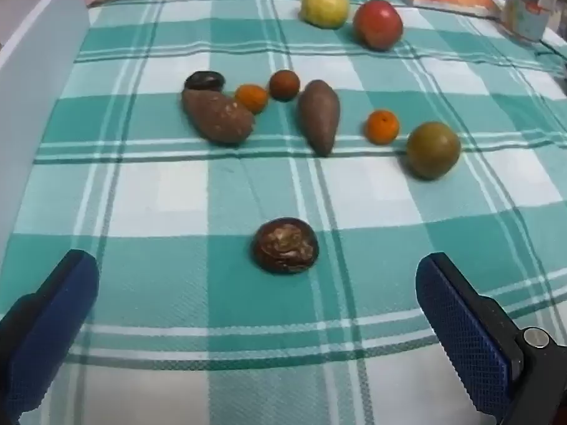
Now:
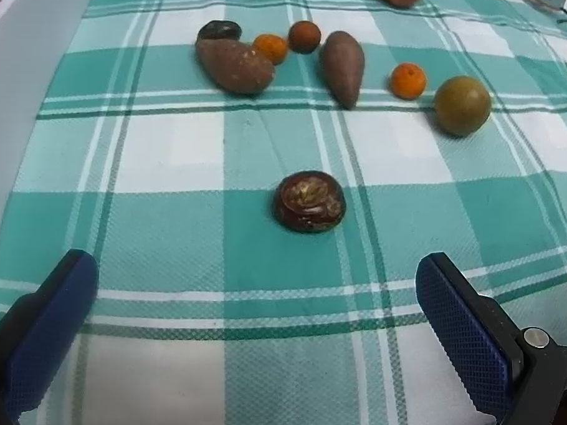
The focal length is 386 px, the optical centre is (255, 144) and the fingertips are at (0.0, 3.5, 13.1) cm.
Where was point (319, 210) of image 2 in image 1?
[293, 254]
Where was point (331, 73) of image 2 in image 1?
[309, 121]
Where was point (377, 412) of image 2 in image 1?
out of view
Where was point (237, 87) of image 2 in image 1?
[220, 137]
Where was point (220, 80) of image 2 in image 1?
[204, 130]
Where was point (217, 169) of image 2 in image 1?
[201, 215]
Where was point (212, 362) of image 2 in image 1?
[197, 389]
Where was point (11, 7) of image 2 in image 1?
[11, 55]
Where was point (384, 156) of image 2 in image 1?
[357, 200]
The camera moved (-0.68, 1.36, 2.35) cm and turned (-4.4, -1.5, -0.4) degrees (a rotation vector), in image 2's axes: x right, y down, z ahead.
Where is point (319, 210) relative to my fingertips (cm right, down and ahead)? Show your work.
Same point in image 1: (293, 254)
Lens distortion: small
Corrected for the turn = (293, 254) rotated by (4.4, 1.5, 0.4) degrees = (302, 223)
Parallax in x = 302 − 319 = -17 px
Pixels from centre = 302 − 255 = 47 px
Depth = (focal length × move right − pixels from centre × move ahead) / parallax = (386 × (-0.68) − 47 × 2.35) / (-17) = (-262.48 − 110.45) / (-17) = -372.93 / (-17) = 21.9 cm
Right of the camera = (x − centre x) × depth / focal length = (319 − 255) × 21.9 / 386 = 3.6 cm
Down from the camera = (y − centre y) × depth / focal length = (210 − 144) × 21.9 / 386 = 3.7 cm
From the fingertips = (right, down, depth) − fingertips = (3.6, 3.7, 21.9) − (0.0, 3.5, 13.1) = (3.6, 0.2, 8.8) cm
Would closing now pinch that exact spot? no
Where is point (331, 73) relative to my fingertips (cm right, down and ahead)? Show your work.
Same point in image 1: (309, 121)
Lens distortion: too large to triangulate
Estimated depth ≈ 31.3 cm
Right of the camera ≈ 6.4 cm
Down from the camera ≈ -6.0 cm
From the fingertips = (right, down, depth) − fingertips = (6.4, -6.0, 31.3) − (0.0, 3.5, 13.1) = (6.4, -9.5, 18.2) cm
Would closing now pinch that exact spot? no
